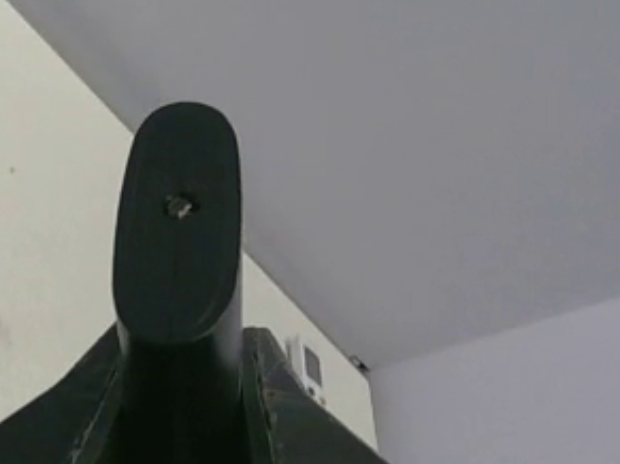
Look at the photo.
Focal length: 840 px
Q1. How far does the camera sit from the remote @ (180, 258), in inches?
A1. 3.6

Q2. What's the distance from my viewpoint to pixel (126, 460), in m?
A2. 0.083

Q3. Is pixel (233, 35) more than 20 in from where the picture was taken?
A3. yes

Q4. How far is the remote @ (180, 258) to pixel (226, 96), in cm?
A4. 65.5

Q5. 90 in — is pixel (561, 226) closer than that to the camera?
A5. yes

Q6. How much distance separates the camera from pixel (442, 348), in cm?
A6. 109.2

